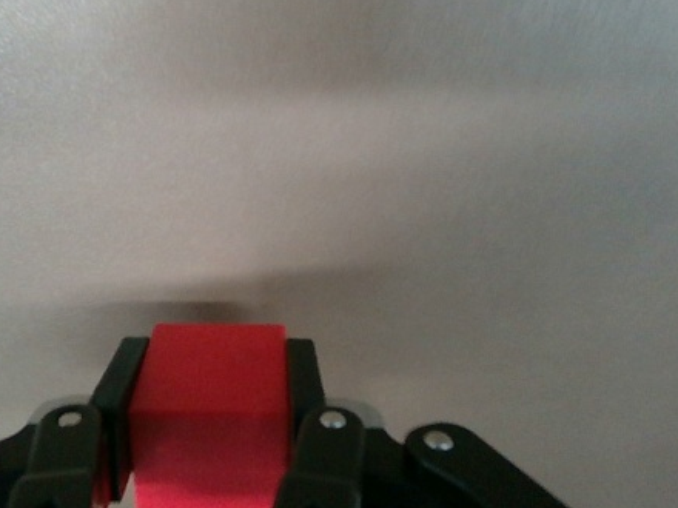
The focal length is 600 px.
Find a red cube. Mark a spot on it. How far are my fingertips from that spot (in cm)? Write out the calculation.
Where the fingertips would meet: at (216, 398), depth ≈ 16.4 cm
Red cube: at (207, 422), depth ≈ 12.7 cm
Ahead = object depth − fingertip depth = 12.7 − 16.4 = -3.7 cm
Right of the fingertips ≈ 0.0 cm
Down from the fingertips ≈ -0.9 cm
Distance = √(ahead² + right² + down²) = √((-3.7)² + 0.0² + (-0.9)²) = 3.8 cm
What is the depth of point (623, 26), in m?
0.157
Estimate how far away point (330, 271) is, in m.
0.178
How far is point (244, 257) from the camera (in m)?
0.178
